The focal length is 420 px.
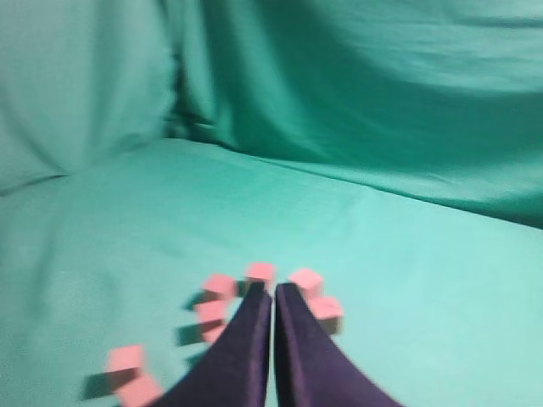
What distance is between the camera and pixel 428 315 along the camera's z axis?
48.6 cm

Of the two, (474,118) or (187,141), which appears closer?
(474,118)

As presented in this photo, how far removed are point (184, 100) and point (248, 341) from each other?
1025 mm

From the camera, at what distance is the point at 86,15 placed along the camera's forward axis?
2.668 ft

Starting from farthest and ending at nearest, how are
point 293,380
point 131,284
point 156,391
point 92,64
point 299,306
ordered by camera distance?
point 92,64
point 131,284
point 156,391
point 299,306
point 293,380

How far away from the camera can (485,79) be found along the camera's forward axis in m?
0.634

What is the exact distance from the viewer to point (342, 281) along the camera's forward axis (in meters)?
0.548

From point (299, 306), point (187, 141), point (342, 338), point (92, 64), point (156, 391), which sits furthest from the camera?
point (187, 141)

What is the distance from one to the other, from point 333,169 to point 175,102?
45.8 cm

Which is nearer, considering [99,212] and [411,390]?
[411,390]

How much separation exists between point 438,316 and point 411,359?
7.7 cm

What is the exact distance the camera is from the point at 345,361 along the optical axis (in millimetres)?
79

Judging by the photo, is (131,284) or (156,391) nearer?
(156,391)

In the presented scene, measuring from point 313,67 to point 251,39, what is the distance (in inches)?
6.24

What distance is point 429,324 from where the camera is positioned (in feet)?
1.555

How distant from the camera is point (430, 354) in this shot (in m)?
0.437

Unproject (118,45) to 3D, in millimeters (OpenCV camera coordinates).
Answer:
(-327, -302, 885)

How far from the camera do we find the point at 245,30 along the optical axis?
87.3 cm

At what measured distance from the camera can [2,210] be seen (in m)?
0.775

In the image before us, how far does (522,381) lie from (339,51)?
0.576m

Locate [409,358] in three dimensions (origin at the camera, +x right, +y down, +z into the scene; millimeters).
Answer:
(141, 176, 434)

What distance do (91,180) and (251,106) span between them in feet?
1.251

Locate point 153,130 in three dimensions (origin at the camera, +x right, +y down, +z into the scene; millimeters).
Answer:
(-302, -146, 1047)
